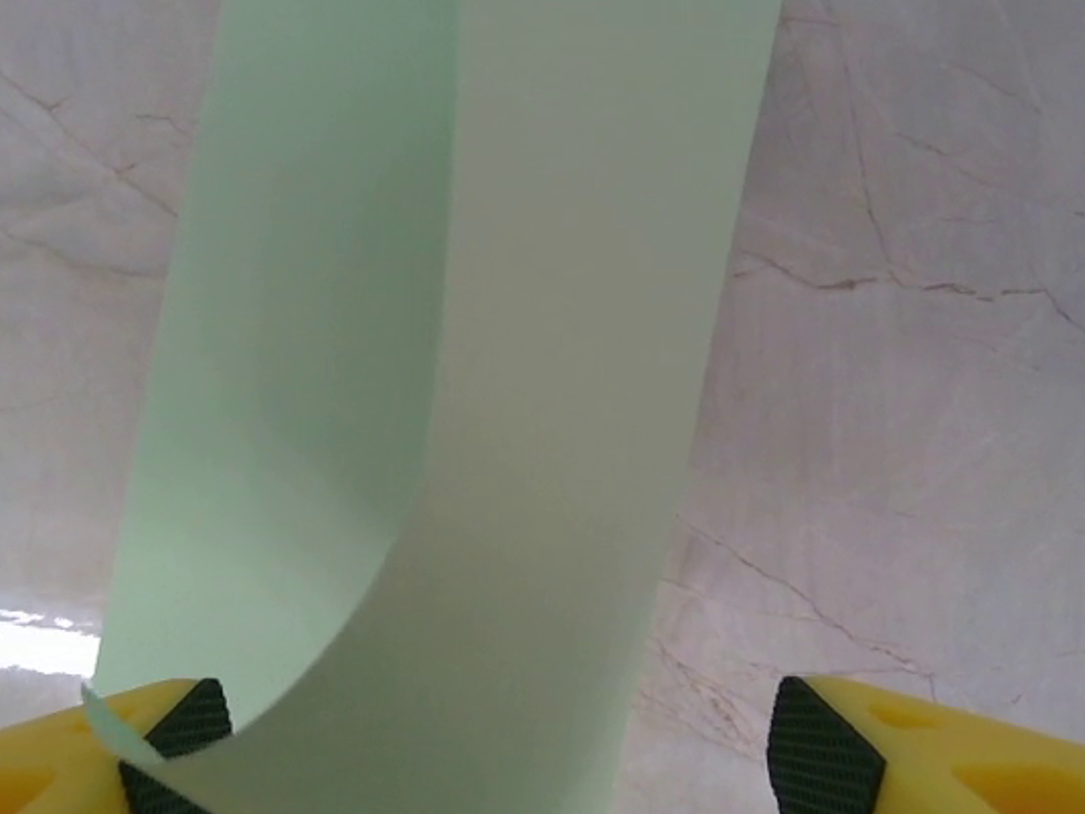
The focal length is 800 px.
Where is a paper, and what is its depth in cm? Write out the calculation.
Position in the image: (472, 142)
Endpoints: (161, 329), (692, 433)
Size in the image = sqrt((692 - 161)^2 + (433 - 329)^2) = 541 px
Physical size: about 9.5 cm
Distance from the camera = focal length * physical size / size in the image = 800 * 9.5 / 541 = 14.0 cm
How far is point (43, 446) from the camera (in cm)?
13.9
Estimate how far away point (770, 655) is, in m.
0.168
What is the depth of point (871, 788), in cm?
7.0
